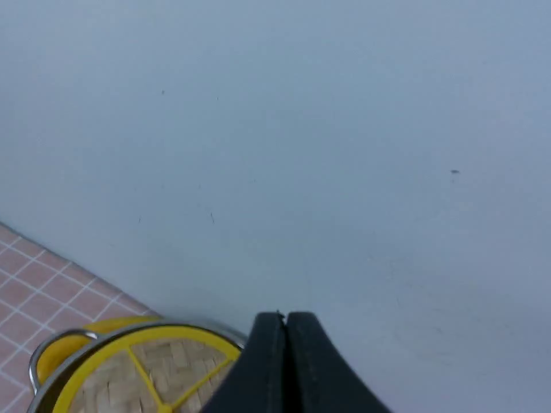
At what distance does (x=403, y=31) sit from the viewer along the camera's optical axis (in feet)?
0.86

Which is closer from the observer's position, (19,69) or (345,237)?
(345,237)

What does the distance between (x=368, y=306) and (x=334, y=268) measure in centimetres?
3.9

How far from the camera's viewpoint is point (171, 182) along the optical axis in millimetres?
443

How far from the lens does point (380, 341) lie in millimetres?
402

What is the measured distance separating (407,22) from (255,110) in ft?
0.39

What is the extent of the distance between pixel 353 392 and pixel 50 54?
1.450 feet

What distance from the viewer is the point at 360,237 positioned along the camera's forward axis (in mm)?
355

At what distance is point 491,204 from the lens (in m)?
0.29

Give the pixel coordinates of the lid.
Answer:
(148, 373)

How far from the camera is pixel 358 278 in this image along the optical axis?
377mm

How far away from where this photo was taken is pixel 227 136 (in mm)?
375

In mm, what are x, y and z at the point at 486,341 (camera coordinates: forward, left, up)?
(343, -138, -88)

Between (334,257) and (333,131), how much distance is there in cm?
10.3

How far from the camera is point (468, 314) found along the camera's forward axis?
340mm

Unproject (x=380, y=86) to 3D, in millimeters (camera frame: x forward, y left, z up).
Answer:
(285, -57, 65)

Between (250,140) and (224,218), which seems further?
(224,218)

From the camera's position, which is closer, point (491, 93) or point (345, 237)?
point (491, 93)
